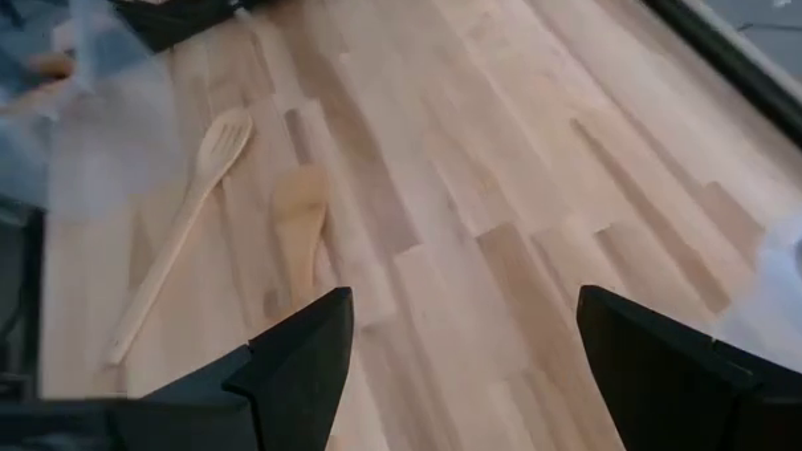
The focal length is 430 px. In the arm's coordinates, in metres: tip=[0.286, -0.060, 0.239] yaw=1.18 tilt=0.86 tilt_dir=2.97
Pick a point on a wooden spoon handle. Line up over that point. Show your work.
Wooden spoon handle: at (134, 316)
Going straight down, the gripper lands at: (529, 400)
Error right in the image ≈ -0.378 m
Error up in the image ≈ 0.083 m
Image right, in the arm's axes = (cos(yaw), sin(yaw)) = (cos(1.18), sin(1.18)) = (0.381, 0.925)
Image up, in the arm's axes = (-sin(yaw), cos(yaw)) = (-0.925, 0.381)
Move = error right * image right + error up * image up = -0.378 * (0.381, 0.925) + 0.083 * (-0.925, 0.381) = (-0.221, -0.318) m
New position = tip + move = (0.286, -0.060) + (-0.221, -0.318) = (0.065, -0.378) m
Length of the move = sqrt((-0.221)^2 + (-0.318)^2) = 0.387 m
Lined up before the move (within 0.02 m)? 0.387 >= 0.02, so no
